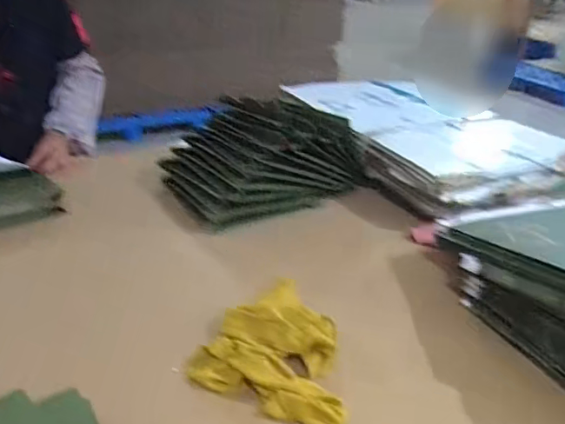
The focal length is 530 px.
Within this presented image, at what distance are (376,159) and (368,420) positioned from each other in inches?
26.71

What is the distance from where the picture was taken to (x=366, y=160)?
3.905ft

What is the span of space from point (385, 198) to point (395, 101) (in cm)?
38.7

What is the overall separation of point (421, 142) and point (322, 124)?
0.968 feet

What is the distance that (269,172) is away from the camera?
1.055 meters

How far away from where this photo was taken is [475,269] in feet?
2.704

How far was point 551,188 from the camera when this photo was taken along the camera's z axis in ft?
3.942

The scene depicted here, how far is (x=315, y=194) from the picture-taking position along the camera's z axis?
1.138 metres

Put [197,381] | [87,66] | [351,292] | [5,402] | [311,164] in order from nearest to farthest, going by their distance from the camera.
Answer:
[5,402], [197,381], [351,292], [311,164], [87,66]

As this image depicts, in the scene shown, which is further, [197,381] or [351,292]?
[351,292]

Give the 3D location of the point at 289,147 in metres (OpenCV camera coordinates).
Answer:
(0.013, -0.132, 1.077)

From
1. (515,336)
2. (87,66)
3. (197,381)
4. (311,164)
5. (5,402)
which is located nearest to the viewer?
(5,402)

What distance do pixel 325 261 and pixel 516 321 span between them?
34.6 centimetres

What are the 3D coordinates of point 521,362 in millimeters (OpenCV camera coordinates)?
(355, 223, 781)

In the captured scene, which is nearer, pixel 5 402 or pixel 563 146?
pixel 5 402

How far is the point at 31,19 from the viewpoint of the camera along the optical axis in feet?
4.477

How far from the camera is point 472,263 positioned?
831 millimetres

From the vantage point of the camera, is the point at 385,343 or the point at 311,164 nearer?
the point at 385,343

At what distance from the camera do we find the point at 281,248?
1.007 metres

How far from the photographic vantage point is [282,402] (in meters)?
0.638

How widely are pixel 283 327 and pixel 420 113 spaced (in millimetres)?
841

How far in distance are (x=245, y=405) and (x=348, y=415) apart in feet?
0.425

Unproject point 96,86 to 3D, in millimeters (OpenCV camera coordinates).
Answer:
(-463, -313, 1316)
